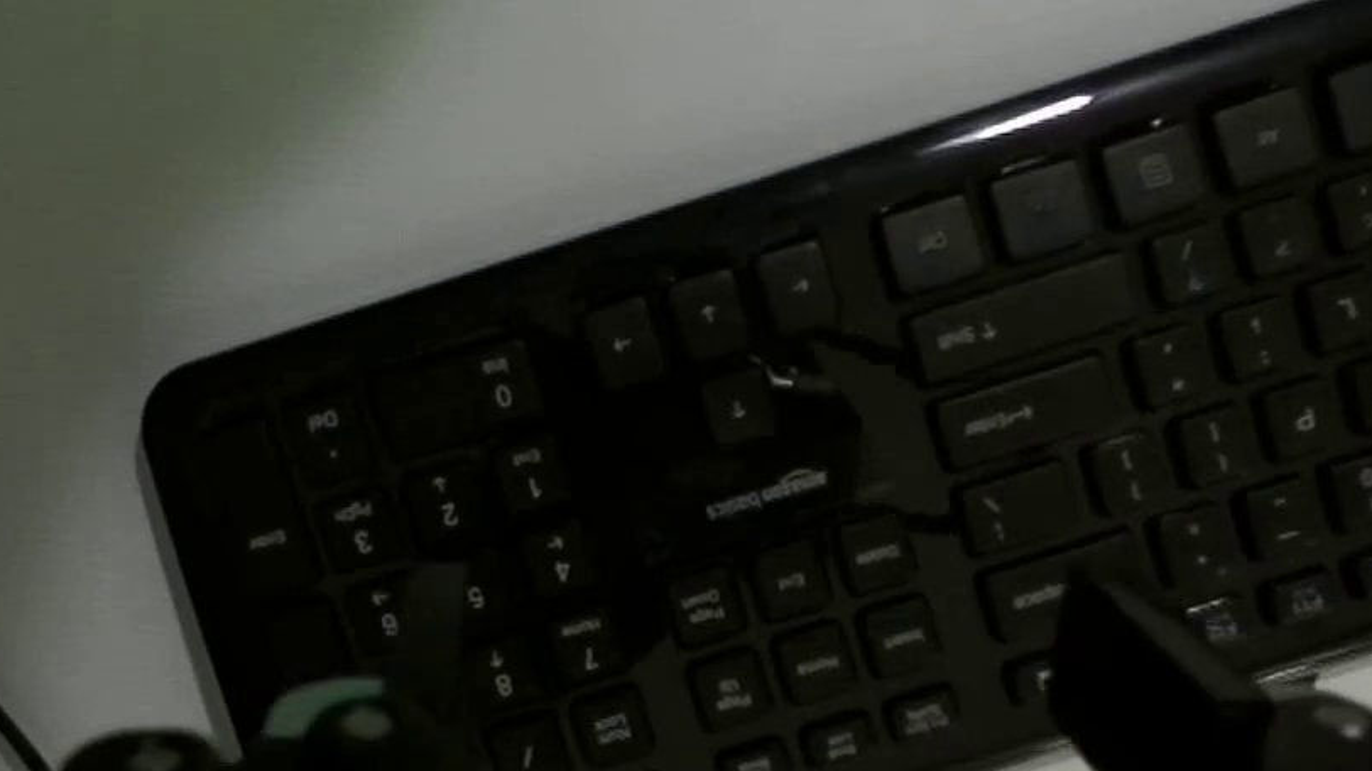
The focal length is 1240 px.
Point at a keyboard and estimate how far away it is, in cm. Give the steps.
Position in the image: (1151, 328)
Edge pixels: (855, 151), (1045, 747)
Size in pixels = sqrt((1045 - 855)^2 + (747 - 151)^2) = 626 px
Actual size: about 13.4 cm
Distance = focal length * actual size / size in pixels = 1240 * 13.4 / 626 = 26.5 cm
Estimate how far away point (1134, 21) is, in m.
0.263
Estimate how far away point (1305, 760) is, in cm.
11.0
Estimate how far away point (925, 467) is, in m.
0.261
